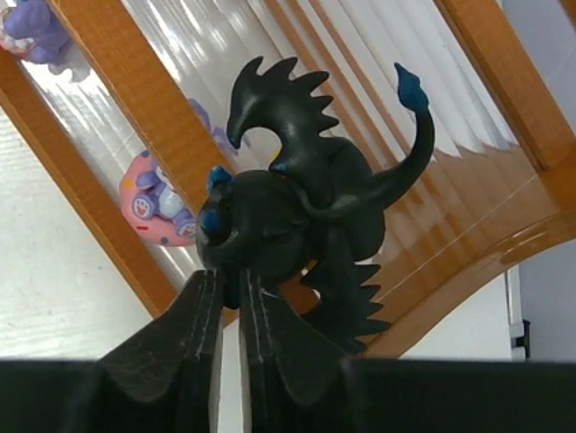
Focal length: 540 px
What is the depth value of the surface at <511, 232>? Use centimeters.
20.7 cm

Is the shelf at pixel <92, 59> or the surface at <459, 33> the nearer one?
the shelf at pixel <92, 59>

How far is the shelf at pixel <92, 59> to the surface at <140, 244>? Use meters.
0.162 m

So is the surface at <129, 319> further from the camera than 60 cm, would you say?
no

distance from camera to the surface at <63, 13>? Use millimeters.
167 mm

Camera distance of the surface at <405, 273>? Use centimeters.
21.7 cm

